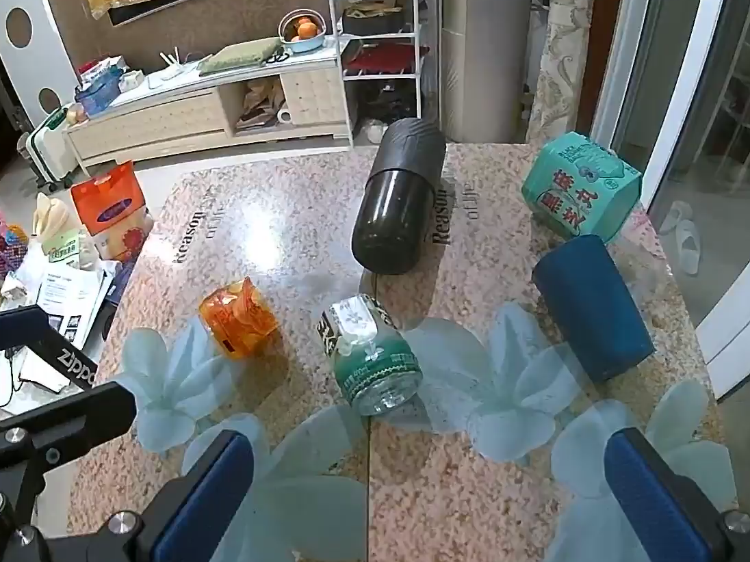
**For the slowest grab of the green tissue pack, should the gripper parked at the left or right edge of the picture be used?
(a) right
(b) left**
(b)

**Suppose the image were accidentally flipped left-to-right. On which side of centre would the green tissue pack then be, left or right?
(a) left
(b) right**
(a)

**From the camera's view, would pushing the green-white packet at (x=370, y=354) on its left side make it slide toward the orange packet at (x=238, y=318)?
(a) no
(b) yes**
(a)

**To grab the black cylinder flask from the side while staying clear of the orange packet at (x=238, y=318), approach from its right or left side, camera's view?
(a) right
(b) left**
(a)

